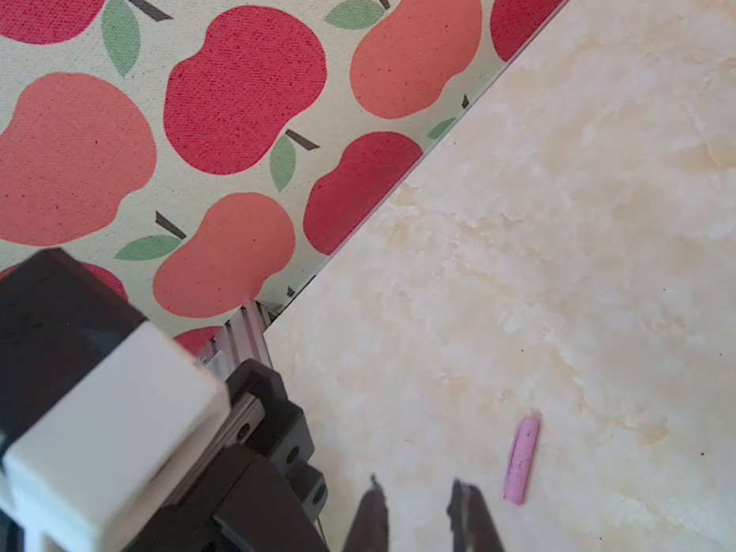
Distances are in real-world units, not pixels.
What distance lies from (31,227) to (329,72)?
1.111 feet

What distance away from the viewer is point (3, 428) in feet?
0.31

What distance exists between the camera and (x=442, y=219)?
1.834 feet

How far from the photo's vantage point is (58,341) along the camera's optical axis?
0.10 m

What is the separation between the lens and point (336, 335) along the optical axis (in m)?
0.59

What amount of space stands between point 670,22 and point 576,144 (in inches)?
5.73

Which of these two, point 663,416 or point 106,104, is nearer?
point 663,416

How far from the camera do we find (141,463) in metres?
0.10

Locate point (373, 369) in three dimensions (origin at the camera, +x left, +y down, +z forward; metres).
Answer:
(-0.010, 0.084, 0.540)

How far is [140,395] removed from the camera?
10.3 centimetres

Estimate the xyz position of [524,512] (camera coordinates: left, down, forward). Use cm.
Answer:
(-11.6, 15.7, 39.3)

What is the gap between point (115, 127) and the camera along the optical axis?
537 mm

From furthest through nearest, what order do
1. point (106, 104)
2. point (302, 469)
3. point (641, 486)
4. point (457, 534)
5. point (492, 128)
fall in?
1. point (492, 128)
2. point (106, 104)
3. point (641, 486)
4. point (302, 469)
5. point (457, 534)

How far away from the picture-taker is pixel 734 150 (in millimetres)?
385

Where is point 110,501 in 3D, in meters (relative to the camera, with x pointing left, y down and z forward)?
(0.041, 0.033, 0.095)

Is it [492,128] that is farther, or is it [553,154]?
[492,128]

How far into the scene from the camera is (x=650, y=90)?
0.45 meters

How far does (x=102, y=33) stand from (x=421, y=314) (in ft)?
1.25

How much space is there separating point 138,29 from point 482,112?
35.7 cm

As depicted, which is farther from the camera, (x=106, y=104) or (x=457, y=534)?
(x=106, y=104)

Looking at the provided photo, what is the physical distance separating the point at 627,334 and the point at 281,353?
388 mm

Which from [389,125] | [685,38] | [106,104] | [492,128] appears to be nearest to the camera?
[685,38]

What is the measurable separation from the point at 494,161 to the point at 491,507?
308 mm
